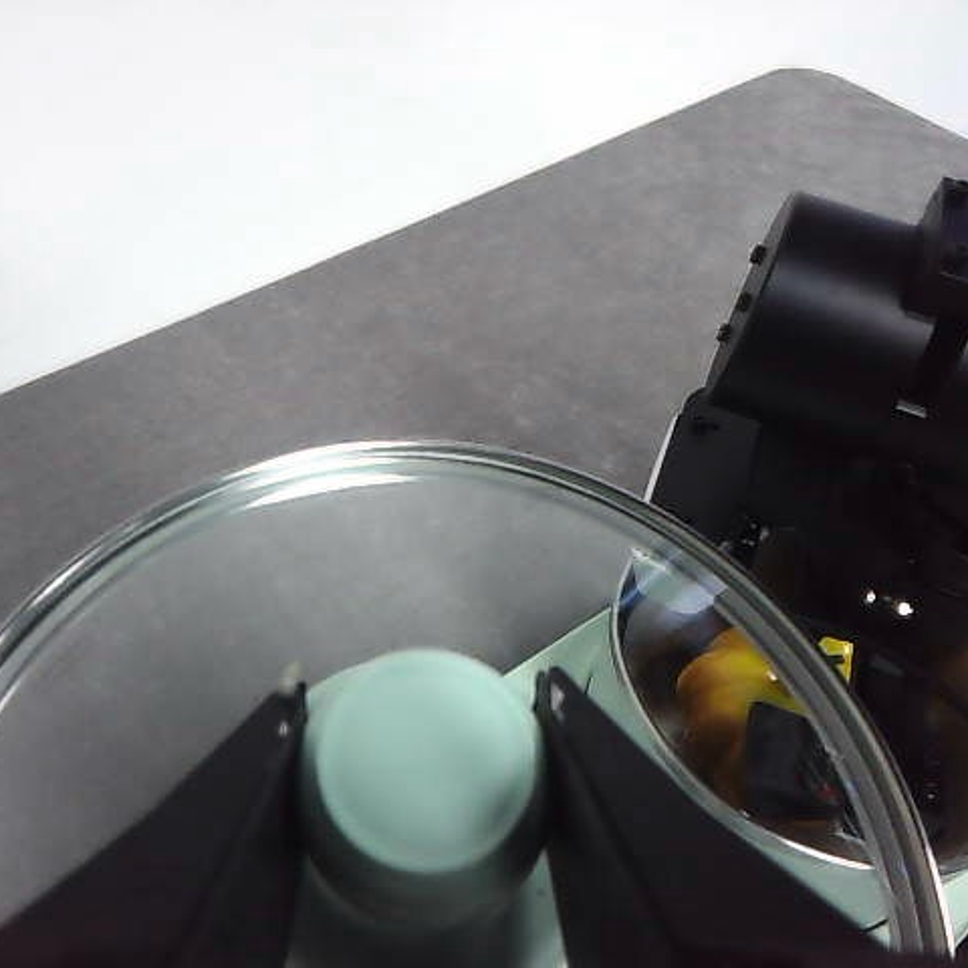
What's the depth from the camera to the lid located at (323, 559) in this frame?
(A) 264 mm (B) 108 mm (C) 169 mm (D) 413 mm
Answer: C
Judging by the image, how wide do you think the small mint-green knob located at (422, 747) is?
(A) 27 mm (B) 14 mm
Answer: A
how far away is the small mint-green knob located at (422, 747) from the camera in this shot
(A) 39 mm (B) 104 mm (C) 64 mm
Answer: B
